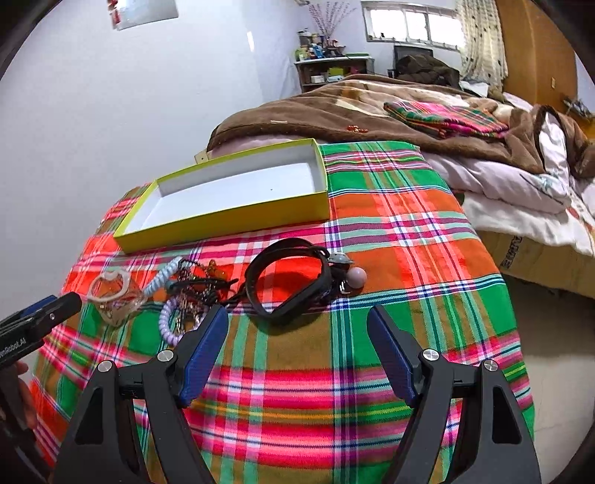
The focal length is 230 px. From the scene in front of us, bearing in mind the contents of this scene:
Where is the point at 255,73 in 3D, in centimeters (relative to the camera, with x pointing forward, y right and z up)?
(130.8, -30.1, 130.1)

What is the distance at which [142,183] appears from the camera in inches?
33.76

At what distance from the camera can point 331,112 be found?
537 millimetres

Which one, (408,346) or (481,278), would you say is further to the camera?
(481,278)

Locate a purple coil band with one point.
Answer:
(167, 322)

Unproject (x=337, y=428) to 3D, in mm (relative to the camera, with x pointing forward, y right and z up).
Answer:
(100, 24, -102)

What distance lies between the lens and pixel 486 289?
5.26 inches

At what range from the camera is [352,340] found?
0.138m

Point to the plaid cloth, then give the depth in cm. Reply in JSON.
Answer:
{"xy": [409, 231], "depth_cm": 19.2}

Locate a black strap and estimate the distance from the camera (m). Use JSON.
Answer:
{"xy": [290, 279], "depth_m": 0.182}

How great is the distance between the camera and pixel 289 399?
0.118m

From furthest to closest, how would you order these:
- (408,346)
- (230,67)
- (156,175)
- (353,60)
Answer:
(353,60), (230,67), (156,175), (408,346)

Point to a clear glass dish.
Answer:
(113, 294)

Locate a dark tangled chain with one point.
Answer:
[196,287]

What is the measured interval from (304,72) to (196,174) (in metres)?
2.226

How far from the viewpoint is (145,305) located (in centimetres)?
18.5

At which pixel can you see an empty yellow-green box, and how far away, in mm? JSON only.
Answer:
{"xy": [231, 215], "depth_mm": 215}

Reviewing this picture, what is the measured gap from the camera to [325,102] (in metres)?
0.579

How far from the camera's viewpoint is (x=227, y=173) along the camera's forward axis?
1.085 ft

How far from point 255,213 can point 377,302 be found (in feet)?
0.445

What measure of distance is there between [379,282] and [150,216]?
33.7 cm

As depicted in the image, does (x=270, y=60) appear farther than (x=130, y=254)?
Yes

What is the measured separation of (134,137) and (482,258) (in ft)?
3.892
